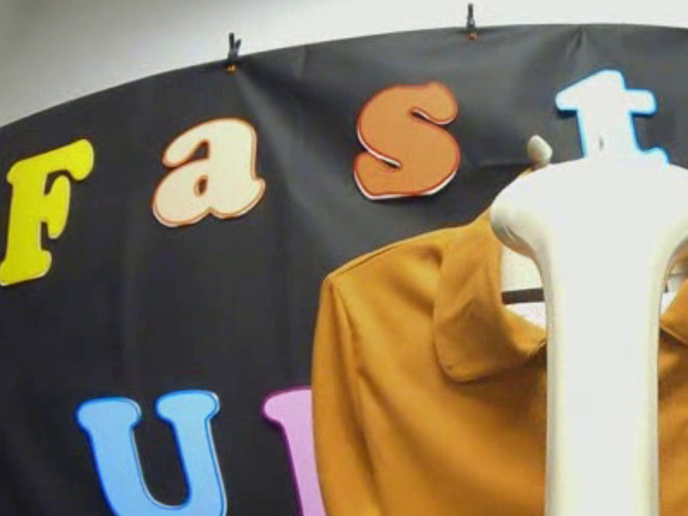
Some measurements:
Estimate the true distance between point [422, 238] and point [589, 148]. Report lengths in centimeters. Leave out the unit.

72.9

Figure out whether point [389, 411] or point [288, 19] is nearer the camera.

point [389, 411]

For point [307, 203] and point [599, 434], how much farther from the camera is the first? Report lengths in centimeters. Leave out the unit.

95.1

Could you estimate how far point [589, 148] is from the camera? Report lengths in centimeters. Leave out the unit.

100.7

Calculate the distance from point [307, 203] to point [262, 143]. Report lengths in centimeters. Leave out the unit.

18.4

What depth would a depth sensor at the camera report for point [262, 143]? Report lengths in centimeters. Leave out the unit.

111.7

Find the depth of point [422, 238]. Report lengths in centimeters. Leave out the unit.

44.4

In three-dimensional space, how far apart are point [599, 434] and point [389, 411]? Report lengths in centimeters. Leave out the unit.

28.1

